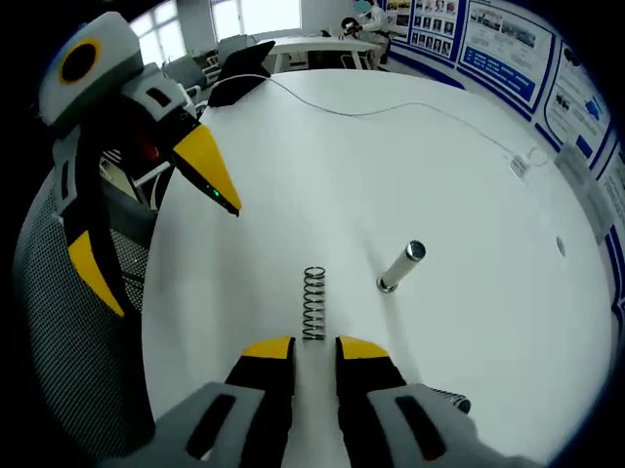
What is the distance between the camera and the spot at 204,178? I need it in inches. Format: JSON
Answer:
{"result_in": 3.2}
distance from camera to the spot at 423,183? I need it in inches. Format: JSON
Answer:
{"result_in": 8.1}
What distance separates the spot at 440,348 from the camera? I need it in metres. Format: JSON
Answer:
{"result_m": 0.122}
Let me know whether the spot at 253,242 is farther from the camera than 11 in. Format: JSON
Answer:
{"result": false}
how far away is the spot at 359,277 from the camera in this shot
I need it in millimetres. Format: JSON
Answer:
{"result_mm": 155}
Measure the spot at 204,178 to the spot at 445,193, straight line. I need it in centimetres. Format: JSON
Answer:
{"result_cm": 23.3}
